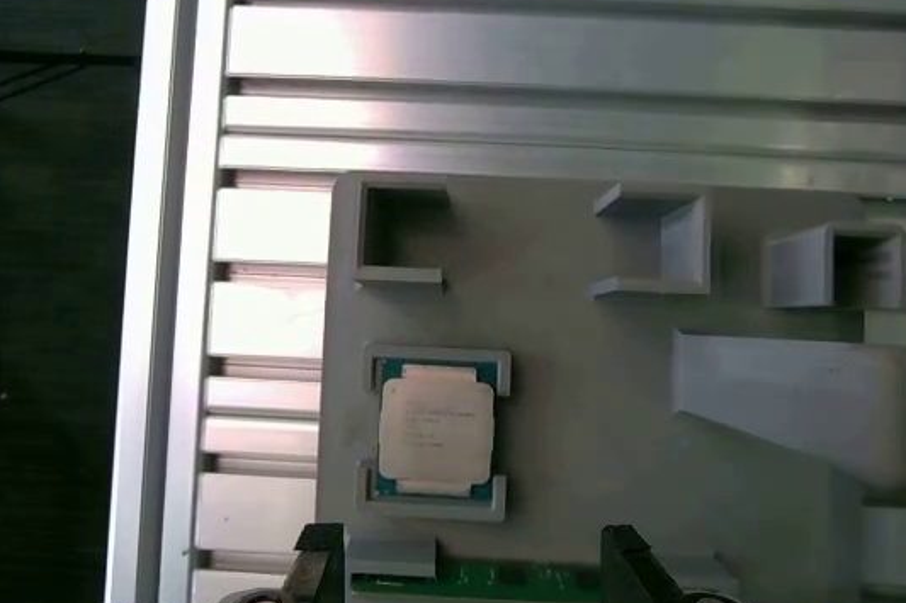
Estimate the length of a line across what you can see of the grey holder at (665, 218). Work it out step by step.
Actual size ~ 3.8 cm
Edges: (650, 292), (652, 185)
Size in the image = sqrt((652 - 650)**2 + (292 - 185)**2) = 107 px
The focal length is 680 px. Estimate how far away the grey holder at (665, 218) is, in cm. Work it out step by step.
Distance from the camera = focal length * actual size / size in the image = 680 * 3.8 / 107 = 24.1 cm
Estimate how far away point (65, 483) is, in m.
1.118
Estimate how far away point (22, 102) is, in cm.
116.8
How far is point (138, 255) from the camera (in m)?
0.284
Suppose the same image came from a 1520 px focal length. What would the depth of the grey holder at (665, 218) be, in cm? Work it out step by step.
Distance from the camera = focal length * actual size / size in the image = 1520 * 3.8 / 107 = 54.0 cm
